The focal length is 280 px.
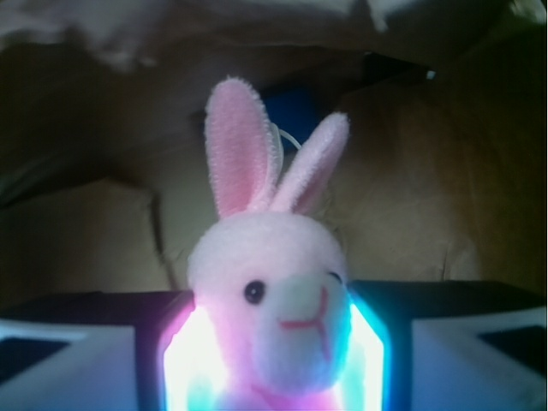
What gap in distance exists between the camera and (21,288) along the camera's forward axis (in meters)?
0.158

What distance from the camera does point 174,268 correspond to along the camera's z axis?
0.163 metres

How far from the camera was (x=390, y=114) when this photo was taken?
16.1 cm

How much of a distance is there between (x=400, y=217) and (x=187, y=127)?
13.6 cm

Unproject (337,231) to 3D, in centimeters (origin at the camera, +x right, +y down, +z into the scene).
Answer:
(4.6, 1.3, 16.7)

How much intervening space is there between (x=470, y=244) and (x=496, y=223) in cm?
2.2

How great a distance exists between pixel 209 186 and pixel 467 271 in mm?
155

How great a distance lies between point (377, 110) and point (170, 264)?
0.491 ft

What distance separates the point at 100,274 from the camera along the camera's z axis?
6.33 inches

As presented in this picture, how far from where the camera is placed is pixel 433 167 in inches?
6.12

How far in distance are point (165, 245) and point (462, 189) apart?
16.7cm

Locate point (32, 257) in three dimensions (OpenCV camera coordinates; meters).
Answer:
(-0.136, 0.029, 0.159)

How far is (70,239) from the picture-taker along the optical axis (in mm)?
159

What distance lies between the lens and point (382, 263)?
168 mm

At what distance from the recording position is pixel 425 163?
0.158 meters

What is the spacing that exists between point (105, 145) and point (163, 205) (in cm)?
4.6

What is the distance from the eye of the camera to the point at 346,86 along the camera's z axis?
16.1 cm

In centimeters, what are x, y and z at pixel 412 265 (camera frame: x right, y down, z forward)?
(9.2, 3.4, 16.8)
